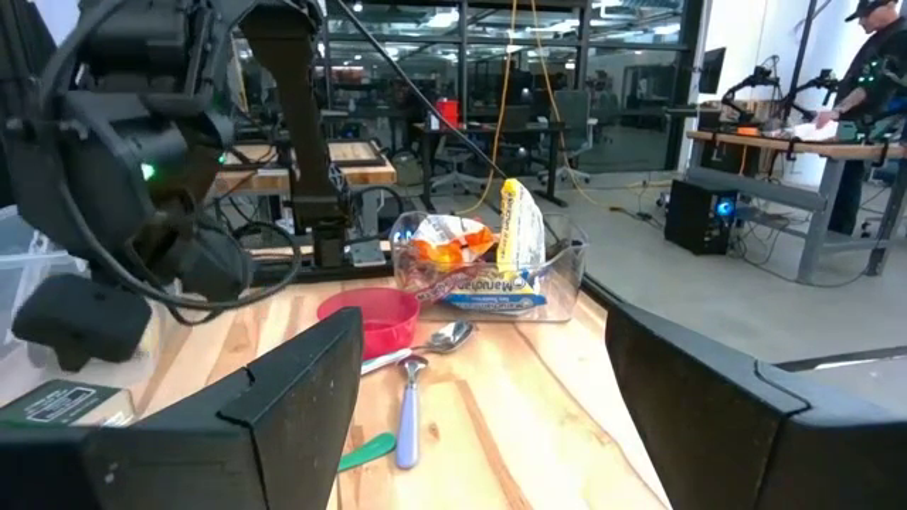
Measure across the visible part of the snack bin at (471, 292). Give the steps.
True span ≈ 25.0 cm
Opposite edges: (394, 265), (582, 269)
Span in pixels = √((582 − 394)² + (269 − 265)²) = 188 px
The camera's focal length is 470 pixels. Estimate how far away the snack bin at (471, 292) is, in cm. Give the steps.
Depth = focal length × true span ÷ span in pixels = 470 × 25.0 ÷ 188 = 62.5 cm
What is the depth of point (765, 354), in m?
2.050
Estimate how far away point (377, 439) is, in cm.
39.2
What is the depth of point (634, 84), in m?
4.801
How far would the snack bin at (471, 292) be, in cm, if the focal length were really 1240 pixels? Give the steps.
Depth = focal length × true span ÷ span in pixels = 1240 × 25.0 ÷ 188 = 164.9 cm
